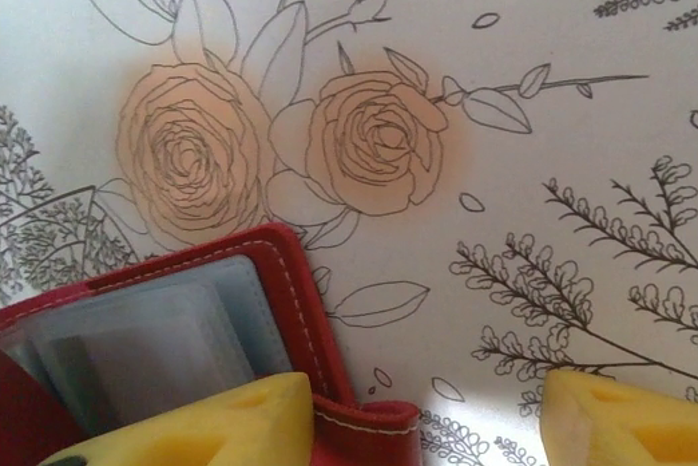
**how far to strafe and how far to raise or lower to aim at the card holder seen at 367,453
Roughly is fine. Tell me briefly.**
Translate 11mm to the left and 10mm down.

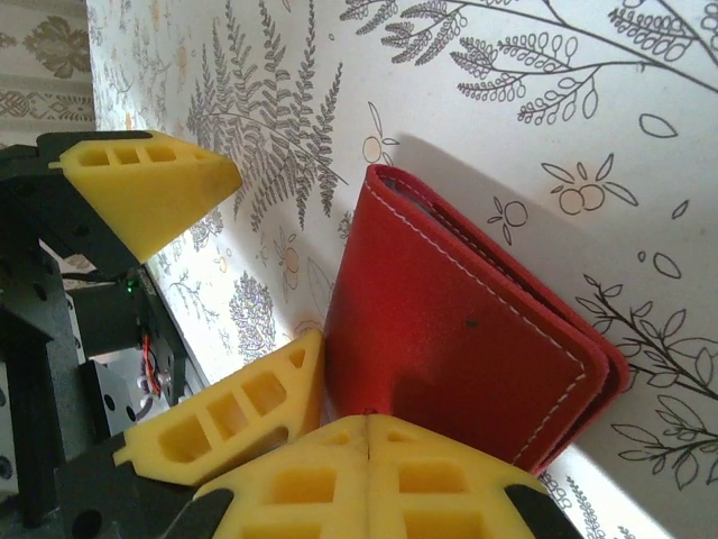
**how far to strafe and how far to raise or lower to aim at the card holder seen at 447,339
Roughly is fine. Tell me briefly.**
Translate 17mm to the right and 19mm up.

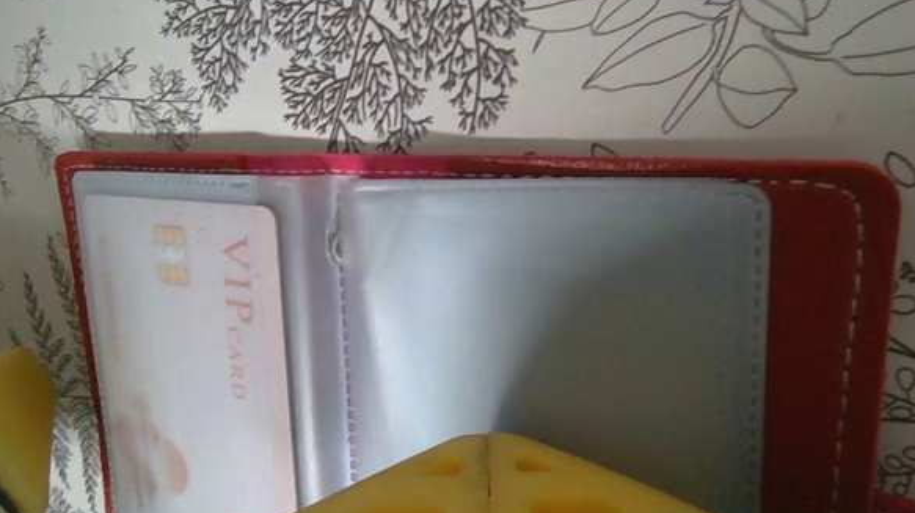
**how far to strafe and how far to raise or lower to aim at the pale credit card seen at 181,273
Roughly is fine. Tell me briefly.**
Translate 58mm to the left and 15mm up.

